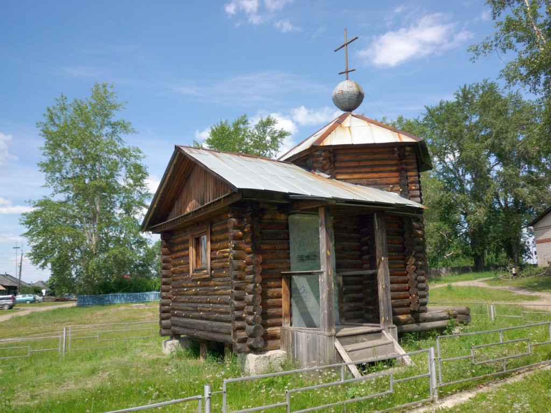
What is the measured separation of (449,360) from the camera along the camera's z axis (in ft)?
24.2

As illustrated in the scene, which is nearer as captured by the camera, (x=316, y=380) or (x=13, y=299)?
(x=316, y=380)

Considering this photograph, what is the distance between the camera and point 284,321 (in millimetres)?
9664

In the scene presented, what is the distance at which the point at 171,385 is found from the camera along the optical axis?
8.35 meters

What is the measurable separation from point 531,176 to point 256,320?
38362mm

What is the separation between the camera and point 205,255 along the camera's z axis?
1145cm

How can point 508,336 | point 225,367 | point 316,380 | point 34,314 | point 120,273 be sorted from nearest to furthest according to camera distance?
point 316,380 → point 225,367 → point 508,336 → point 34,314 → point 120,273

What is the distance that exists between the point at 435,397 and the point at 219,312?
16.9ft

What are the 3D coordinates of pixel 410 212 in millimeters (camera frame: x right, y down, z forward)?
(3314, 152, 10898)

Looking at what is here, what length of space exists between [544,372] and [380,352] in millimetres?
2954

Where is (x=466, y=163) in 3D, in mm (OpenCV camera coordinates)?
(18044, -4086, 41812)

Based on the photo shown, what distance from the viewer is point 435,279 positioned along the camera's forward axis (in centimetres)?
3797

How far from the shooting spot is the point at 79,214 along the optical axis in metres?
37.8

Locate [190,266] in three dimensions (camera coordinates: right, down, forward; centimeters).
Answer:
(-231, 164, 1202)

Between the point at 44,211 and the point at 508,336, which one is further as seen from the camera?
the point at 44,211

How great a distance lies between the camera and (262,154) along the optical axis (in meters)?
40.1

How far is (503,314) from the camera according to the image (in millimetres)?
15789

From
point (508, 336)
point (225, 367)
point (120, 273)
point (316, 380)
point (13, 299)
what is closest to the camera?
point (316, 380)

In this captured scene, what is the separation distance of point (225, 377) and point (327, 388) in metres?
2.47

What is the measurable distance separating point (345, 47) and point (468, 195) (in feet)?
101

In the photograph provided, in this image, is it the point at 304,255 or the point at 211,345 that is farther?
the point at 211,345

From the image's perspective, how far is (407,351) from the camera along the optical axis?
34.3ft

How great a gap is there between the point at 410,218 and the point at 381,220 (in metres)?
2.31
